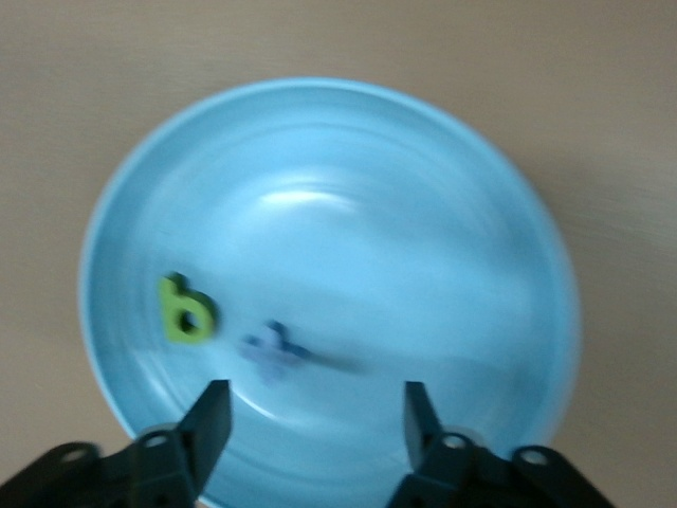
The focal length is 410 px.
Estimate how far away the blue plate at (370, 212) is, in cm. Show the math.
True size ≈ 21.4 cm
Opposite edges: (79, 293), (577, 293)
Apparent size = 577 - 79 = 498 px
Distance from the camera = focal length * true size / apparent size = 410 * 21.4 / 498 = 17.6 cm
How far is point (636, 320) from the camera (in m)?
0.174
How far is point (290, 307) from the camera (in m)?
0.186
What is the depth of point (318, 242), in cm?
17.7
